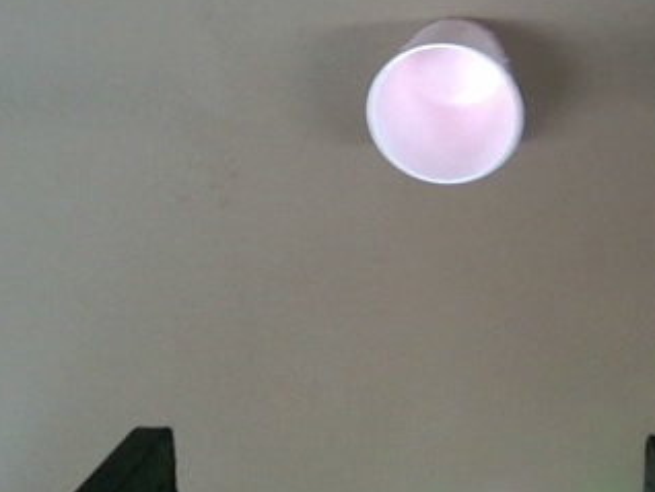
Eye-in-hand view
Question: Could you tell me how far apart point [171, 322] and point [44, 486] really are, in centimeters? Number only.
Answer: 23.1

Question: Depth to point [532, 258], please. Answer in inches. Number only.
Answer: 20.8

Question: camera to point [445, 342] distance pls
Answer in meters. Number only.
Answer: 0.578

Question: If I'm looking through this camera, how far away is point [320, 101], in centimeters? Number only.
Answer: 50.1

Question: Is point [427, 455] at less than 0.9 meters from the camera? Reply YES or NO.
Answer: YES

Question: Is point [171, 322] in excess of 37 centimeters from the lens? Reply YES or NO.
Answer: YES

